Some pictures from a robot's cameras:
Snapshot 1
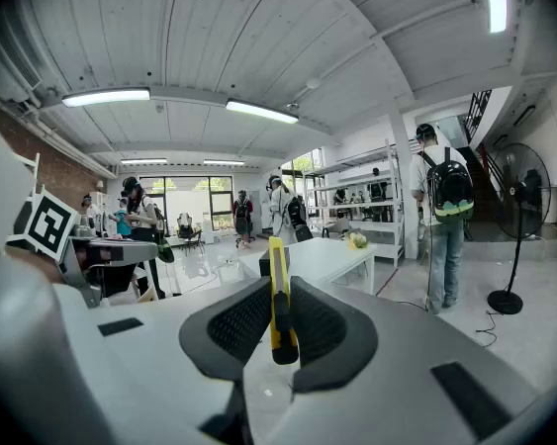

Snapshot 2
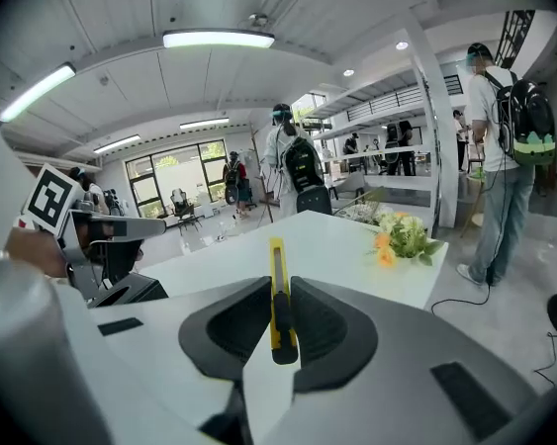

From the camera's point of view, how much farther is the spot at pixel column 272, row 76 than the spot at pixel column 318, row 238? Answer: 1.68 meters
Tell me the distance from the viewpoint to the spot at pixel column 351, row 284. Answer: 0.27 meters
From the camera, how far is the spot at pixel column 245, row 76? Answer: 2.00 meters
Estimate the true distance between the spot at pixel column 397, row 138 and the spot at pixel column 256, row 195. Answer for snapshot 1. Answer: 4.84 meters
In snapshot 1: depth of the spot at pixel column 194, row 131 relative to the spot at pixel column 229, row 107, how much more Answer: 0.98 meters
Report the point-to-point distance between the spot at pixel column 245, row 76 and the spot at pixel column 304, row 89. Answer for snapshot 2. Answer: 1.31 meters
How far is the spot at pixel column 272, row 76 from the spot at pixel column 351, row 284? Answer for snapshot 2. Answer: 3.50 meters
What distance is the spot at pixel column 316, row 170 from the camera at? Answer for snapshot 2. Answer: 1.14 meters
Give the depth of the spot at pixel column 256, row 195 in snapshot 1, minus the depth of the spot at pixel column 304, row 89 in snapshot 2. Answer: 3.25 meters
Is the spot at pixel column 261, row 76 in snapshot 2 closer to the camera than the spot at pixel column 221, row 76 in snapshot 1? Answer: no
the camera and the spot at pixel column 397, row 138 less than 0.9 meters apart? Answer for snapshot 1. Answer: no
